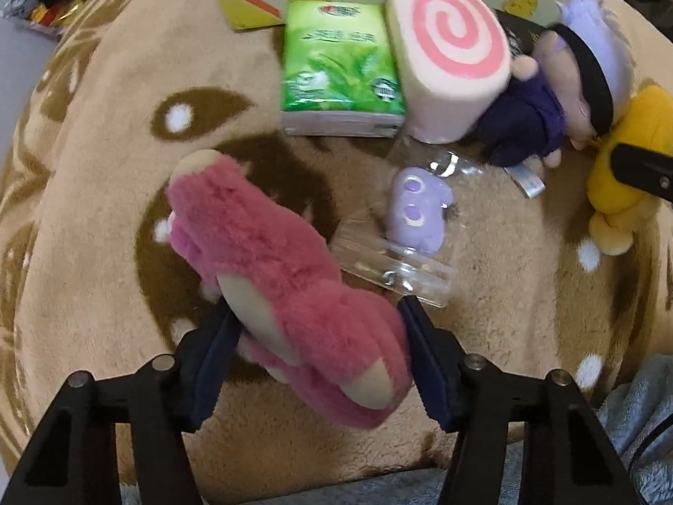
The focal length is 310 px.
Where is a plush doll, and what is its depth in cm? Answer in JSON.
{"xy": [330, 339], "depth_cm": 7.9}
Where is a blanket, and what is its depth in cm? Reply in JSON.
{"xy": [148, 80], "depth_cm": 16.0}
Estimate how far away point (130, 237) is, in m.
0.14
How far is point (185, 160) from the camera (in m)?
0.09
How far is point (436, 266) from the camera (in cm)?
13.6
